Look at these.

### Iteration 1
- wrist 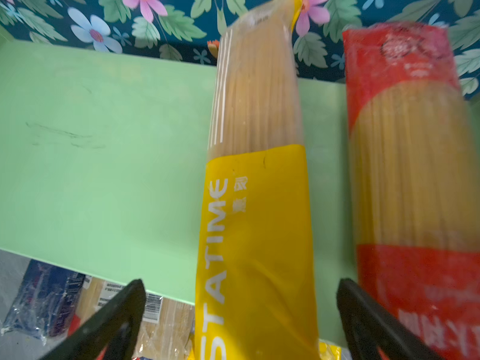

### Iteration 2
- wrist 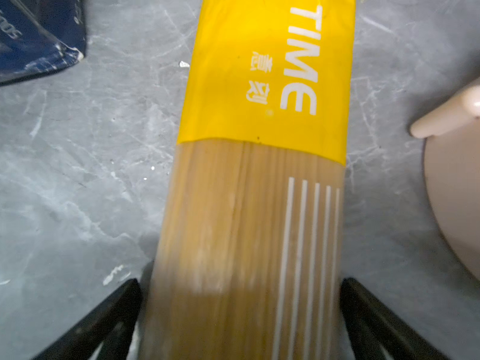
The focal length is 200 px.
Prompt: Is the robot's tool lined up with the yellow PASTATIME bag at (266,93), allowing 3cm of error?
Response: nope

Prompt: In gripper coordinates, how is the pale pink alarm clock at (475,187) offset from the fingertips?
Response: right by 9.6cm, up by 4.7cm, forward by 0.7cm

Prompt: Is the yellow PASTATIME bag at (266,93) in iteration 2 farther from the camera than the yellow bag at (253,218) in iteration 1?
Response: nope

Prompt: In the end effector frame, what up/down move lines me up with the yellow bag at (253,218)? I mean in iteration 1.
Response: up by 1.5cm

